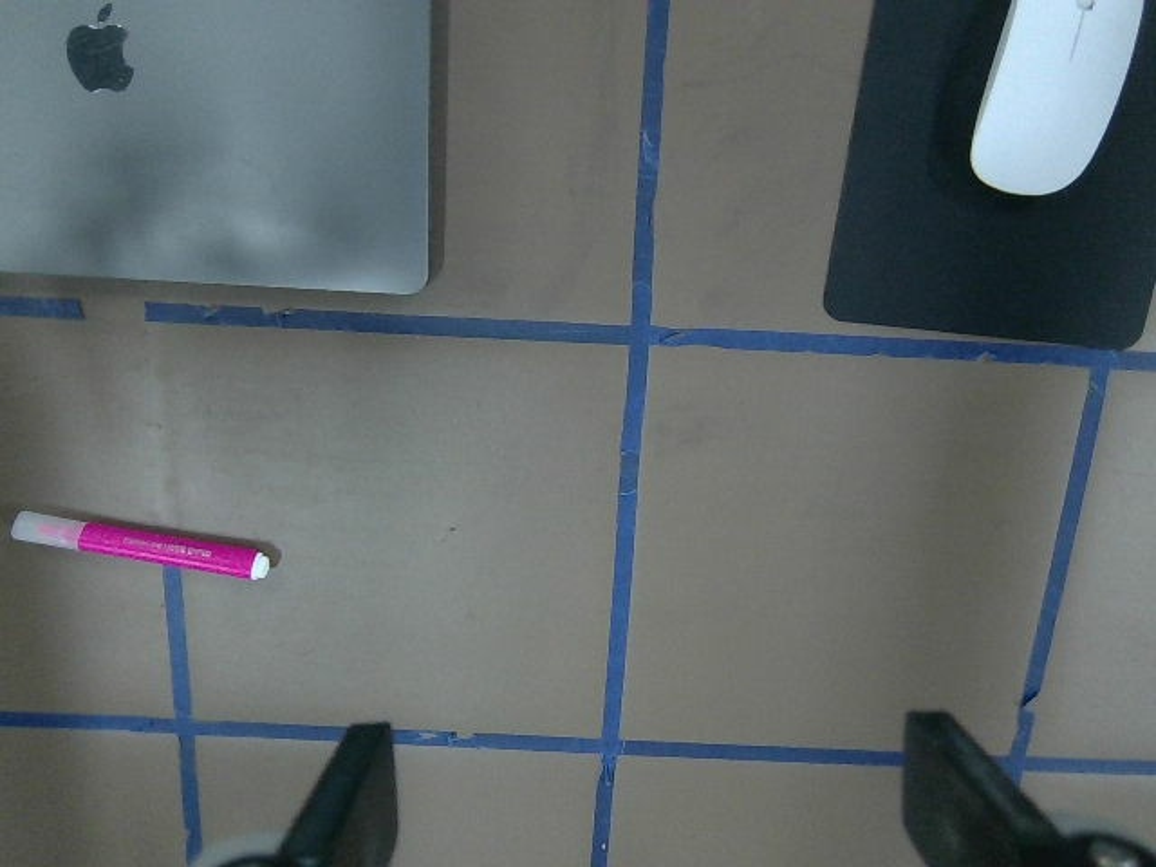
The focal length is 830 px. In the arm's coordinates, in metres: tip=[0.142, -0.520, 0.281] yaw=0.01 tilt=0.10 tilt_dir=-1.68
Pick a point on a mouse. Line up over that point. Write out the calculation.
Mouse: at (1066, 53)
Where the gripper would land: (612, 440)
Gap right in the picture ≈ 0.207 m
Gap up in the picture ≈ 0.183 m
Picture right, in the arm's axes = (cos(yaw), sin(yaw)) = (cos(0.01), sin(0.01)) = (1.000, 0.010)
Picture up, in the arm's axes = (-sin(yaw), cos(yaw)) = (-0.010, 1.000)
Move = gap right × picture right + gap up × picture up = 0.207 × (1.000, 0.010) + 0.183 × (-0.010, 1.000) = (0.205, 0.185) m
New position = tip + move = (0.142, -0.520) + (0.205, 0.185) = (0.347, -0.335) m
Length of the move = √(0.205² + 0.185²) = 0.276 m
Lined up before moving (within 0.02 m)? 0.276 ≥ 0.02, so no
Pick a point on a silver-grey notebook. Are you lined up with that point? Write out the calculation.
Silver-grey notebook: at (190, 139)
Where the gripper would land: (612, 440)
Gap right in the picture ≈ -0.198 m
Gap up in the picture ≈ 0.151 m
Picture right, in the arm's axes = (cos(yaw), sin(yaw)) = (cos(0.01), sin(0.01)) = (1.000, 0.010)
Picture up, in the arm's axes = (-sin(yaw), cos(yaw)) = (-0.010, 1.000)
Move = gap right × picture right + gap up × picture up = -0.198 × (1.000, 0.010) + 0.151 × (-0.010, 1.000) = (-0.200, 0.149) m
New position = tip + move = (0.142, -0.520) + (-0.200, 0.149) = (-0.058, -0.371) m
Length of the move = √((-0.200)² + 0.149²) = 0.249 m
Lined up (within 0.02 m)? 0.249 ≥ 0.02, so no
